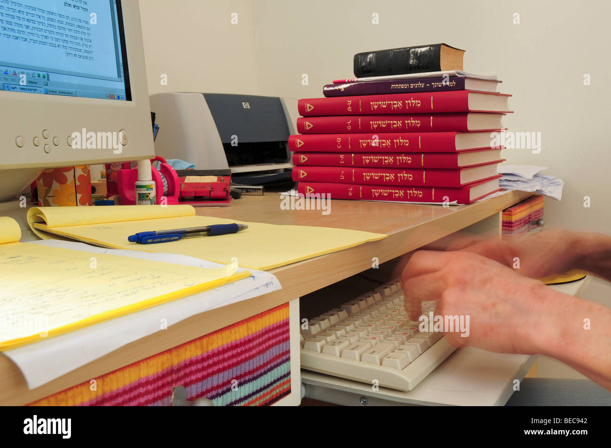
Relative to the camera, the printer sits at a depth of one hundred twenty-eight centimetres.
Taking the computer keyboard @ column 374, row 341 as the reference, the red hardcover book @ column 405, row 103 is farther away by twenty-nine centimetres.
In this image, the depth of point column 556, row 35 is roughly one hundred thirty-five centimetres.
The distance separating the computer keyboard @ column 374, row 341 and the printer @ column 227, row 134 is roughly sixty-six centimetres.
The red hardcover book @ column 405, row 103 and point column 267, row 381 sit about fifty centimetres from each other.
